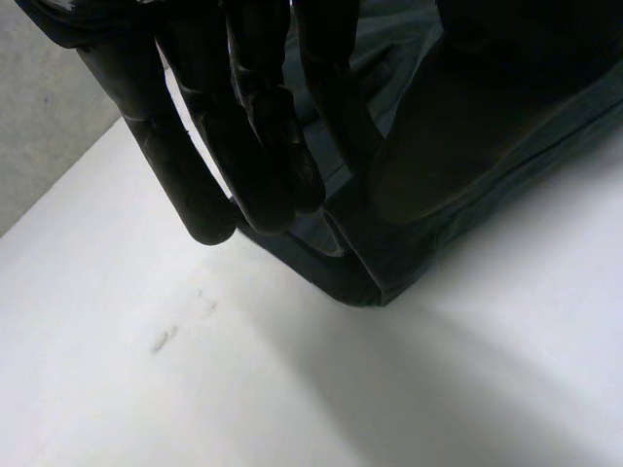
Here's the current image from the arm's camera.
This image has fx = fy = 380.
How much distance separates the camera from the surface at x=586, y=310 in cm? No need to be exact. Spell it out. Answer: Eighteen centimetres.
In this picture, how far from the camera is the surface at x=52, y=416 in cm? No need to be exact. Spell it out. Answer: Thirty-two centimetres.
Say which is nearer to the lens: the surface at x=412, y=331 or the surface at x=515, y=396. Answer: The surface at x=515, y=396.
Tell me the distance between the camera and the surface at x=411, y=324. Answer in cm. No need to be exact. Spell it out. Answer: Twenty-one centimetres.
The surface at x=568, y=285 — depth in cm? No need to be exact. Spell it out. Answer: Nineteen centimetres.
